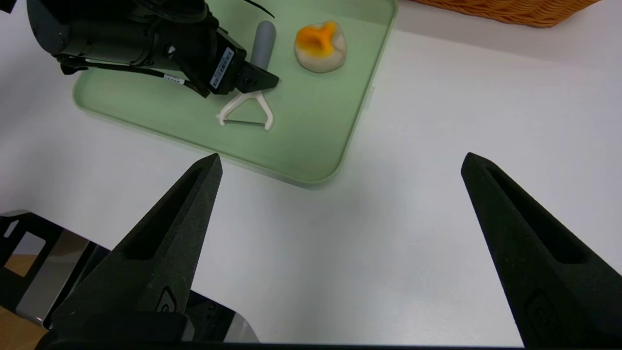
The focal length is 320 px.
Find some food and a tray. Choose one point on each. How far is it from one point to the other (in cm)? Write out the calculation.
Food: pixel (320, 47), depth ≈ 34.5 cm
Tray: pixel (297, 151), depth ≈ 35.7 cm
Difference in the image plane ≈ 11.6 cm
Depth difference = 35.7 - 34.5 = 1.2 cm
Total distance = √(difference in the image plane² + depth difference²) = √(11.6² + 1.2²) = 11.7 cm
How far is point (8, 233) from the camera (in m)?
0.520
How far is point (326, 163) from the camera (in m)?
0.348
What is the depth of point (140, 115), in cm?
40.4
